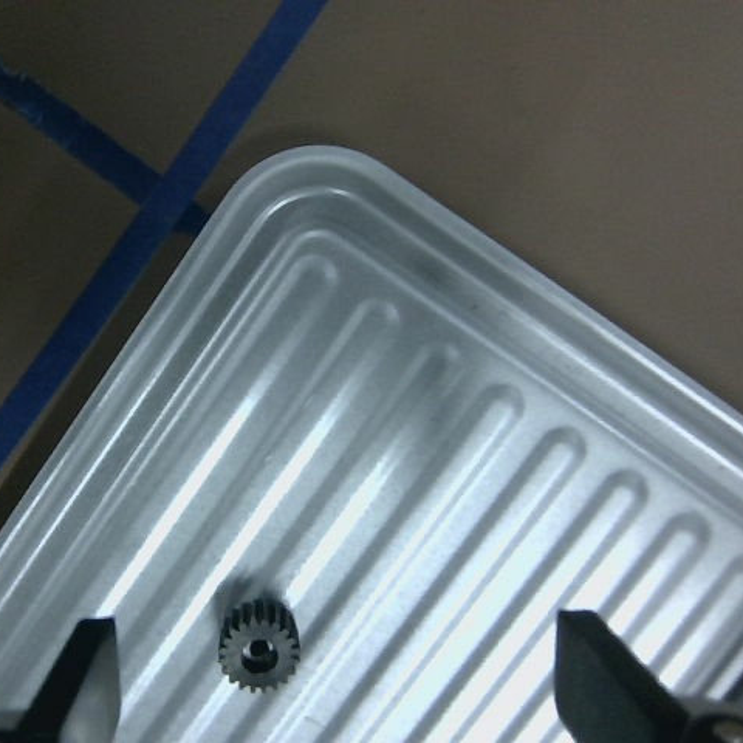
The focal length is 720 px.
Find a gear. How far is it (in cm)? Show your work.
Position in the image: (260, 638)
Endpoints: (246, 602), (270, 687)
Size in pixels = √((270 − 246)² + (687 − 602)²) = 88 px
Actual size ≈ 2.2 cm
Distance = focal length × actual size ÷ size in pixels = 720 × 2.2 ÷ 88 = 18.0 cm
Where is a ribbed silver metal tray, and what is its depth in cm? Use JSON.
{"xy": [359, 418], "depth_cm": 19.0}
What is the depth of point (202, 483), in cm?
19.3
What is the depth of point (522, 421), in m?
0.19
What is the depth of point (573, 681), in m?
0.14
